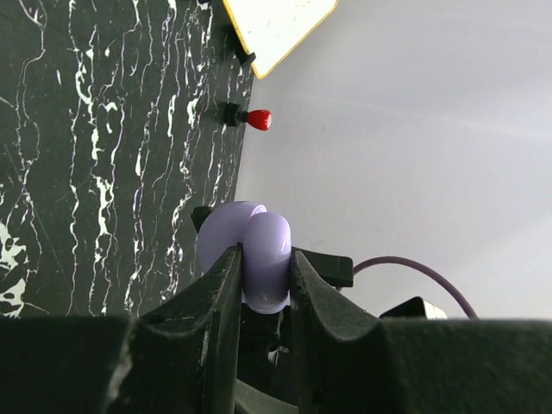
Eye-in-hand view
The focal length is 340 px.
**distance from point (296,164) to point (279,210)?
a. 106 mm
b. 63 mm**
a

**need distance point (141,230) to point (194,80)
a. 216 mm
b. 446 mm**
a

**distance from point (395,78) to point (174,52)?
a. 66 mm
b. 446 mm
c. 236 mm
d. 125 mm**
b

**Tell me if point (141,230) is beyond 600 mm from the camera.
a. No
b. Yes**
a

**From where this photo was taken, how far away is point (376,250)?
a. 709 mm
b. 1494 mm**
a

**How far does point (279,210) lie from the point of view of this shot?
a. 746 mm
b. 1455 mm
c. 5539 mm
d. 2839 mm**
a

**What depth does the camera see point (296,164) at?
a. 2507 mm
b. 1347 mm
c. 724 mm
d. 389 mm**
c

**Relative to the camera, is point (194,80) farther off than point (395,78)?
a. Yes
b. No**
b

